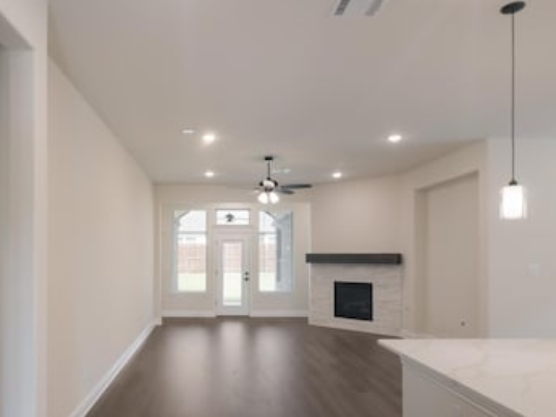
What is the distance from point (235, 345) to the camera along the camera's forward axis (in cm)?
617

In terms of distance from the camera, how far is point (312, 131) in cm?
510

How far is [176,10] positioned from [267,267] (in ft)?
22.6

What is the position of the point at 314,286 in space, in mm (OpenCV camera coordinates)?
(670, 1638, 8492)

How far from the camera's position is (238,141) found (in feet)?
17.5

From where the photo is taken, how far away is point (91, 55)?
2913mm

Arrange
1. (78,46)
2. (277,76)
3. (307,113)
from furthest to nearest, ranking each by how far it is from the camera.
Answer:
(307,113) > (277,76) > (78,46)

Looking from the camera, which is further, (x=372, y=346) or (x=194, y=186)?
(x=194, y=186)

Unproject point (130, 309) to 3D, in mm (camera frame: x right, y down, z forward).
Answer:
(-2105, 1424, 5413)

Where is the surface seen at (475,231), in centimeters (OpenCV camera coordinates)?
(270, 39, 633)

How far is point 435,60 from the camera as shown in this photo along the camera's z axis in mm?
3436

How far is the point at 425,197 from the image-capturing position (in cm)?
751

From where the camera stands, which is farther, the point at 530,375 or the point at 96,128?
the point at 96,128

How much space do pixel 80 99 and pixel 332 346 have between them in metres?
4.97

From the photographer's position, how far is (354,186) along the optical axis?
842cm

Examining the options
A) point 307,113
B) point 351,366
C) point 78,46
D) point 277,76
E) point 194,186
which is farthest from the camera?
point 194,186

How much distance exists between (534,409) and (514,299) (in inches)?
178

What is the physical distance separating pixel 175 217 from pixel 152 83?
5.32 metres

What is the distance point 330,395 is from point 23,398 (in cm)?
309

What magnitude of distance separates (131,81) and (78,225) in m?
1.27

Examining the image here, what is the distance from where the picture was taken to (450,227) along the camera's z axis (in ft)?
22.6

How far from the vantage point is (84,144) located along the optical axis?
3.58 metres
